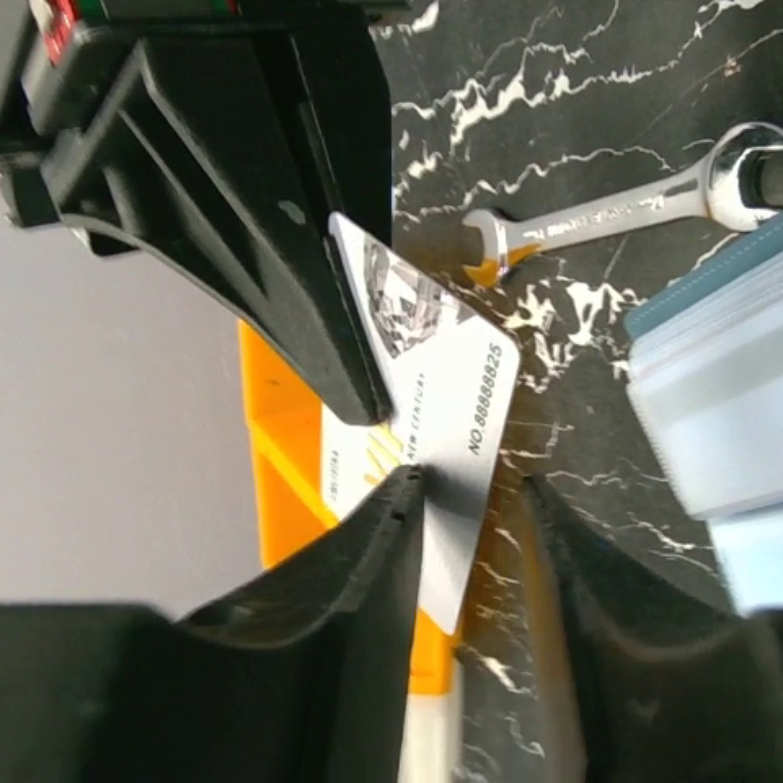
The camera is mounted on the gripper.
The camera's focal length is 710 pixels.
### To check whether a tray fits between them, you run a ruler from the white credit card @ (x=447, y=358) toward the chrome open-ended wrench @ (x=707, y=191). Which way in the picture does it point, left or right?
Right.

### Considering only the white credit card @ (x=447, y=358) and the chrome open-ended wrench @ (x=707, y=191), is the chrome open-ended wrench @ (x=707, y=191) in the background or the foreground?
The background.

### Which one, the chrome open-ended wrench @ (x=707, y=191) or the white credit card @ (x=447, y=358), is not the leftmost of the two?
The chrome open-ended wrench.

